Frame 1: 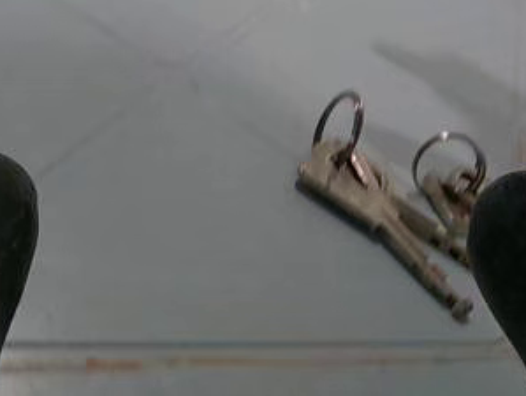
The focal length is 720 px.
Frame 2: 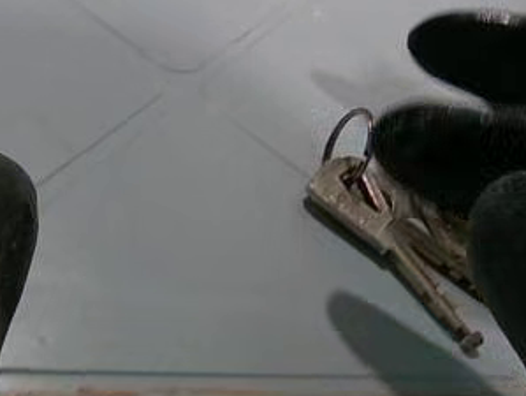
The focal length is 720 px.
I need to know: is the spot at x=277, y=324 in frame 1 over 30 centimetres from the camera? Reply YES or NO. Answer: NO.
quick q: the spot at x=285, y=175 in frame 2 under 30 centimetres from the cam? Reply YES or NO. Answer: YES.
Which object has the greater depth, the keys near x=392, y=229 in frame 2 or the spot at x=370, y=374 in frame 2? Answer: The keys near x=392, y=229 in frame 2.
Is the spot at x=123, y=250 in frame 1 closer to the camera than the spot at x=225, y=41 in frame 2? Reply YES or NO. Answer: YES.
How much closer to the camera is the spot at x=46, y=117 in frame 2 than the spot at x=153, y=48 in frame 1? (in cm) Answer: 6.0 centimetres.
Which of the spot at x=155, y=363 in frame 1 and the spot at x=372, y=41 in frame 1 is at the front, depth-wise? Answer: The spot at x=155, y=363 in frame 1.
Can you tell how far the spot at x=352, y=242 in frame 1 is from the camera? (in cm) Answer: 18.1 centimetres.
